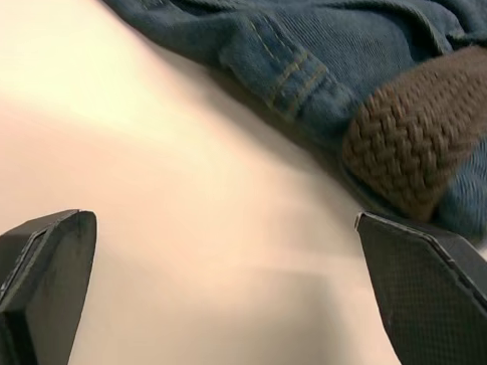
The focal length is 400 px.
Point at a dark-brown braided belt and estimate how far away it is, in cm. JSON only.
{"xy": [419, 122], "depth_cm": 11.5}
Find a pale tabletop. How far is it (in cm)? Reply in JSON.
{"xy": [177, 253], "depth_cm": 11.2}
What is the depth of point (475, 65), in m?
0.138
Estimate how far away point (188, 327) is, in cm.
10.2
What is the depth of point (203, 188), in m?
0.128
